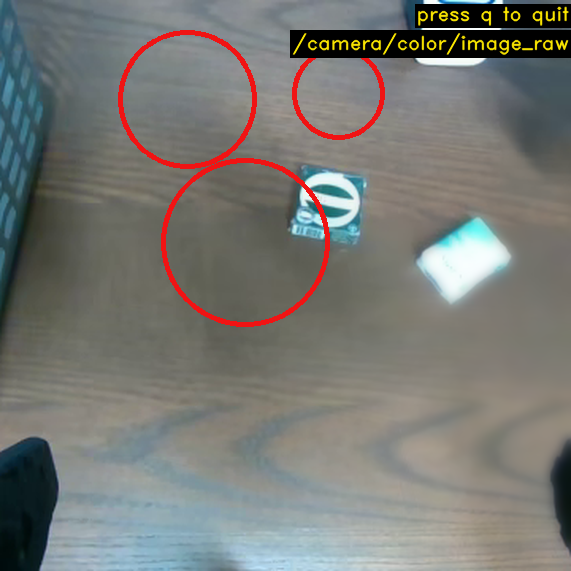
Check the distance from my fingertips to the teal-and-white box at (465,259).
roughly 16.2 in
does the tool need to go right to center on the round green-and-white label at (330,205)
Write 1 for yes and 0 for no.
1
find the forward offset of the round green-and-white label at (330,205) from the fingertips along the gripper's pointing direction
roughly 15.4 in
